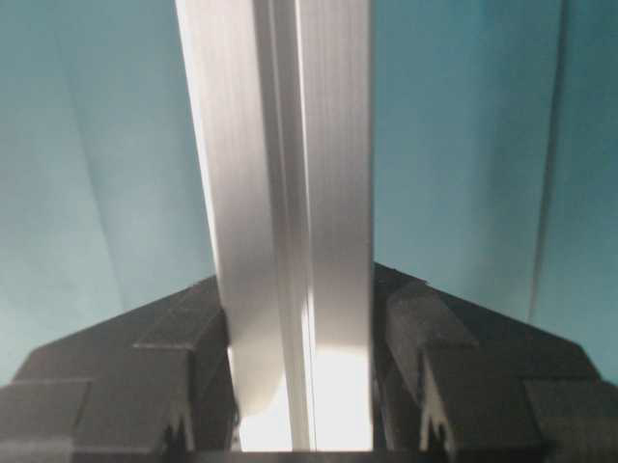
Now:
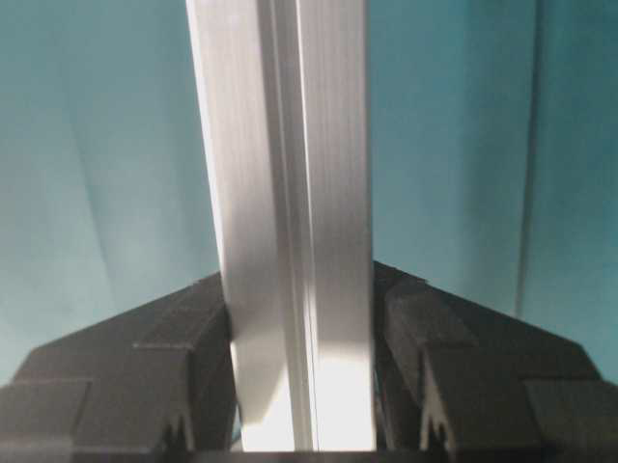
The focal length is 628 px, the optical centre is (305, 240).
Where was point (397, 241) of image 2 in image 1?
[408, 233]
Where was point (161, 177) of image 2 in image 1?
[165, 162]
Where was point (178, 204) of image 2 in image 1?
[182, 189]
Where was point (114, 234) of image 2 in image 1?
[116, 220]
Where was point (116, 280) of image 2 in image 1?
[118, 266]
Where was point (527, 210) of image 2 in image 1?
[545, 203]
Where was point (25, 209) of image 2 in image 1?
[25, 192]
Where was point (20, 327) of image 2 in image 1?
[20, 311]
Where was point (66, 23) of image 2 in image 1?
out of view
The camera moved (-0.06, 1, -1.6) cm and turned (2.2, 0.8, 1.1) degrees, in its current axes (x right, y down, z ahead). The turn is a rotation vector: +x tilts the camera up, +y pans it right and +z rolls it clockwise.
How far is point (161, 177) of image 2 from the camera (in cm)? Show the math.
In image 1: (165, 162)
Lens distortion: small
With the camera's turn undone = (165, 162) rotated by (-2.2, -0.8, -1.1) degrees = (155, 189)
Parallax in y = 189 − 177 = 12 px
Pixels from centre = 189 − 240 = -51 px
Depth = (focal length × move down − pixels from centre × move ahead) ÷ parallax = (628 × 1 − (-51) × (-1.6)) ÷ 12 = (628 − 81.6) ÷ 12 = 546.4 ÷ 12 = 45.5 cm
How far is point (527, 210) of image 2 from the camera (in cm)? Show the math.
In image 1: (545, 203)
Lens distortion: small
With the camera's turn undone = (545, 203) rotated by (-2.2, -0.8, -1.1) degrees = (534, 223)
Parallax in y = 223 − 210 = 13 px
Pixels from centre = 223 − 240 = -17 px
Depth = (focal length × move down − pixels from centre × move ahead) ÷ parallax = (628 × 1 − (-17) × (-1.6)) ÷ 13 = (628 − 27.2) ÷ 13 = 600.8 ÷ 13 = 46.2 cm
